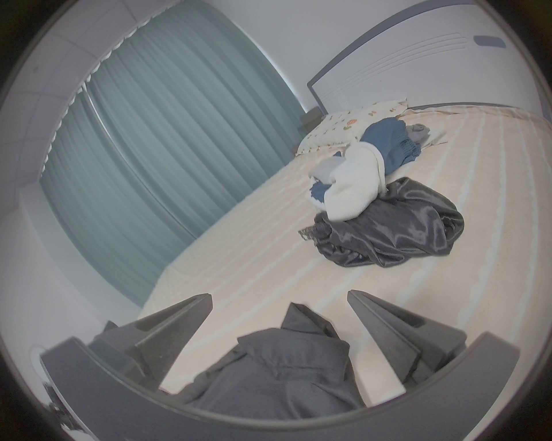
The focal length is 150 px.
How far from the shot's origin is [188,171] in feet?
4.08

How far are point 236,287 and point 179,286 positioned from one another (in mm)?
463

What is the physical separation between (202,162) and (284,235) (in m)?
1.25

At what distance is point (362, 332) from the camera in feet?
0.45

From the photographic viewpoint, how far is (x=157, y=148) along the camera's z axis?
108.8cm

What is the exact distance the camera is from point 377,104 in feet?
1.74

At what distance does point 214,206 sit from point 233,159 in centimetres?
49.1

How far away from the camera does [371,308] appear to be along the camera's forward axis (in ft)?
0.21

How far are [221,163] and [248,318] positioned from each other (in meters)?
1.35

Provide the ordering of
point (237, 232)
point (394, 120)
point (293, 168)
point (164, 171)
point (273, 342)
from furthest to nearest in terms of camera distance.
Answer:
point (164, 171) → point (293, 168) → point (237, 232) → point (394, 120) → point (273, 342)

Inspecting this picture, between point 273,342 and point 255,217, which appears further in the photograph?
point 255,217

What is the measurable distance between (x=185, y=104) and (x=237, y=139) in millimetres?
608

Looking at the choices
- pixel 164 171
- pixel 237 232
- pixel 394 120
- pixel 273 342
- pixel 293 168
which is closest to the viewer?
pixel 273 342

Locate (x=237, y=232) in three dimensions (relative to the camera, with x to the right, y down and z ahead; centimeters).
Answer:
(-16.9, 5.3, 65.2)

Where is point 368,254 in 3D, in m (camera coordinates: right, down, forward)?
(0.135, 0.049, 0.192)

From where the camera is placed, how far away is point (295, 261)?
0.998ft

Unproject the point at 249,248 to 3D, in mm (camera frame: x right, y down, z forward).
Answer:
(-85, 91, 474)

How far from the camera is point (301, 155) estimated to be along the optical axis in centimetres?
101.3

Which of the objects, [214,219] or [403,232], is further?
[214,219]

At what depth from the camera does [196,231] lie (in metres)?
1.46

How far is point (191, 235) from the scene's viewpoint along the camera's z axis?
4.718 feet

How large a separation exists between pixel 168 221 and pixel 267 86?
5.475 feet

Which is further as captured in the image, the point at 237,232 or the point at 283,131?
the point at 283,131
